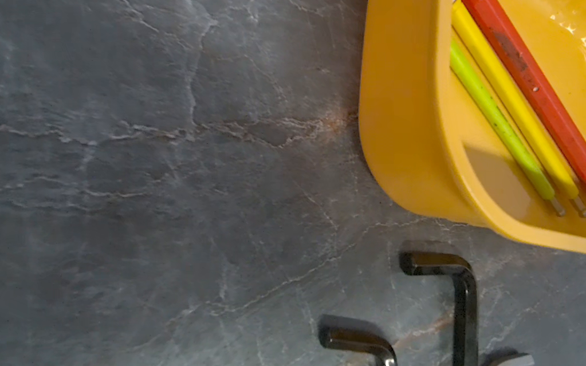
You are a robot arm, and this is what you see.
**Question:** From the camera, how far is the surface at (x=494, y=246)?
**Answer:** 21.2 cm

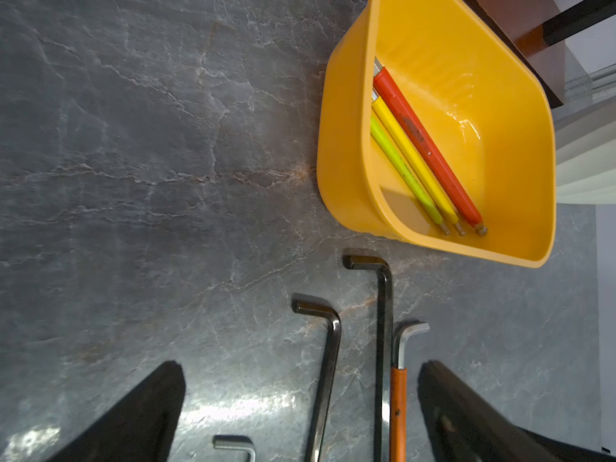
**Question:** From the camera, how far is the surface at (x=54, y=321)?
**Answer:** 11.4 cm

